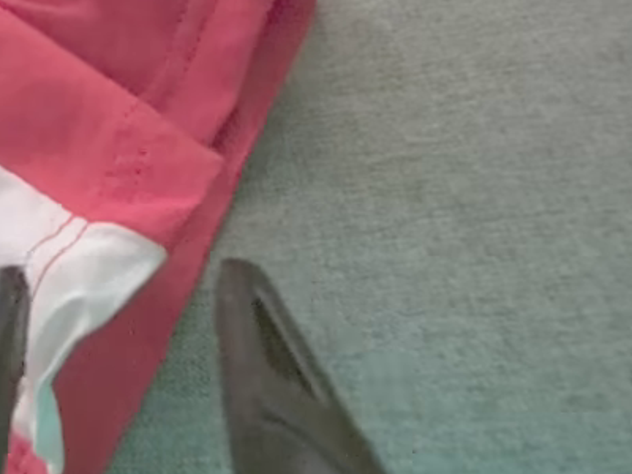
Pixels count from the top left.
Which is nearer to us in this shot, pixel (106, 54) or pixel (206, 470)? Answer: Pixel (206, 470) is nearer.
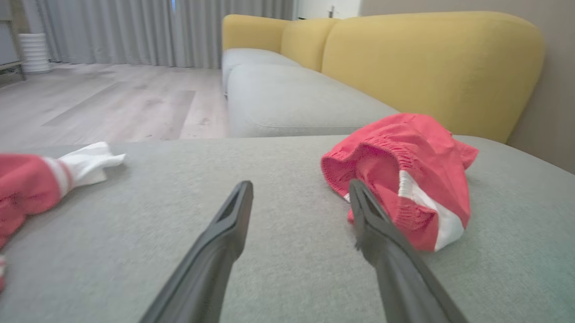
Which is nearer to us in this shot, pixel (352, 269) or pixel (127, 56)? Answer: Pixel (352, 269) is nearer.
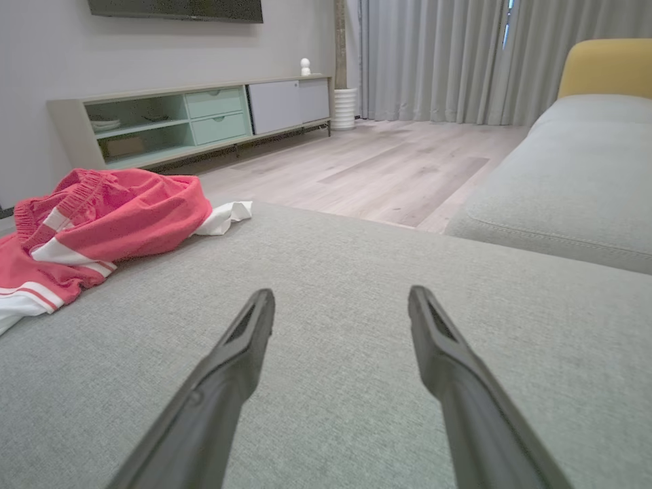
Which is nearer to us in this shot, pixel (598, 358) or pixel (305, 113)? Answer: Pixel (598, 358) is nearer.
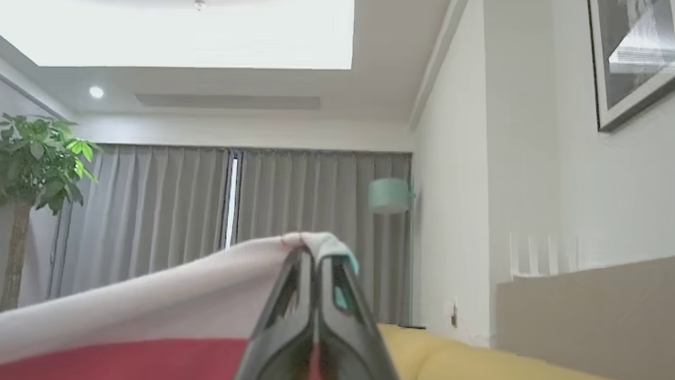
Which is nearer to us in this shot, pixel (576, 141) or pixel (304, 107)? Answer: Pixel (576, 141) is nearer.
